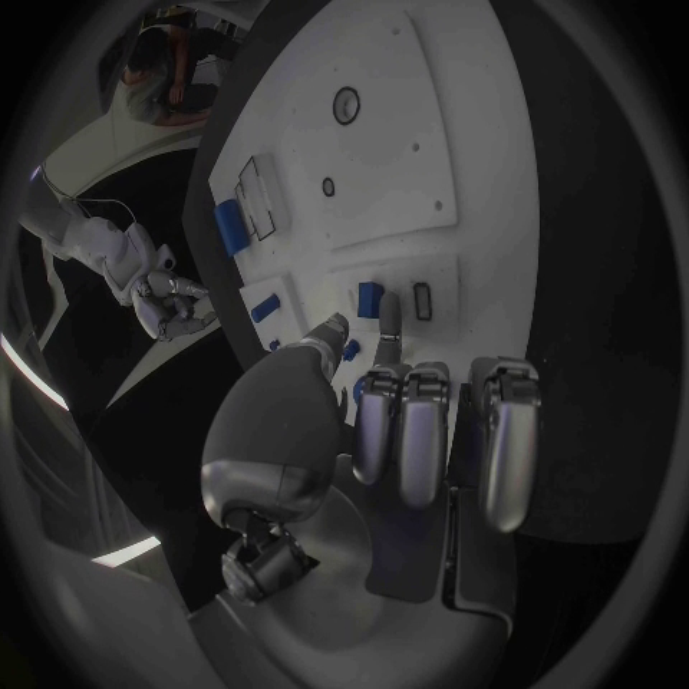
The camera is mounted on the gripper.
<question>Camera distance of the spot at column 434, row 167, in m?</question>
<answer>Somewhere near 0.086m.</answer>
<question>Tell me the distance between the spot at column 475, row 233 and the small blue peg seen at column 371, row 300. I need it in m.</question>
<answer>Looks like 0.080m.</answer>
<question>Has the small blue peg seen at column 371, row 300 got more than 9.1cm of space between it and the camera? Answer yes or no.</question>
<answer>Yes</answer>
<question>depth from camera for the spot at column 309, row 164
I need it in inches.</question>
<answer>The spot at column 309, row 164 sits about 5.1in away.</answer>
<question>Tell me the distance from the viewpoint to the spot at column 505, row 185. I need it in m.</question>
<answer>It's 0.073m away.</answer>
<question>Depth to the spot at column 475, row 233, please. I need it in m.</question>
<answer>0.096m from the camera.</answer>
